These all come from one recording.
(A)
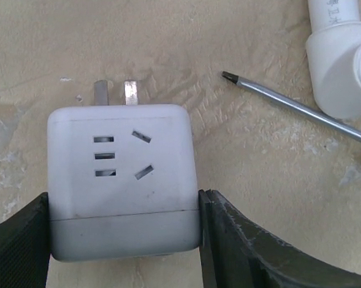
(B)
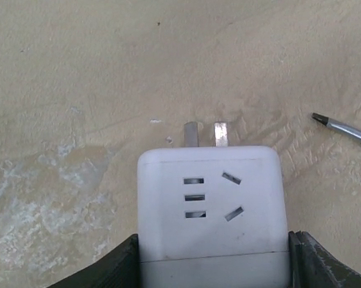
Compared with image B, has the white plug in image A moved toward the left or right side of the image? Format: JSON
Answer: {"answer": "left"}
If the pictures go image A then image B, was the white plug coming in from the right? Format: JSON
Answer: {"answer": "no"}
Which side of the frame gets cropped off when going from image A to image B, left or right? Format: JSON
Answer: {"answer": "right"}
